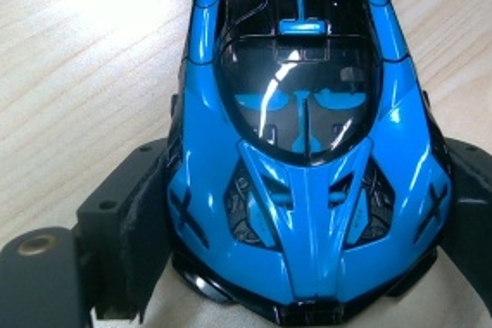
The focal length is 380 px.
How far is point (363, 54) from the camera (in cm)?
8.8
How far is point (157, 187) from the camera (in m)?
0.08
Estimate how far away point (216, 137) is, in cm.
8.1
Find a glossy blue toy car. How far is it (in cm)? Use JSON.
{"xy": [309, 163], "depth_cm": 7.9}
